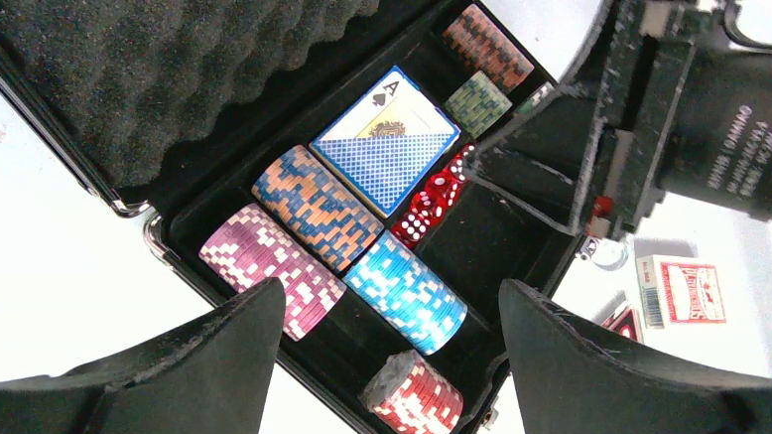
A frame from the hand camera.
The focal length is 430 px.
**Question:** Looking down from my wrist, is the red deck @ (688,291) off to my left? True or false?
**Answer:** False

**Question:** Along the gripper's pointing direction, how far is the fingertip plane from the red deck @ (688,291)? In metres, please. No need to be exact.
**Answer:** Around 0.12 metres

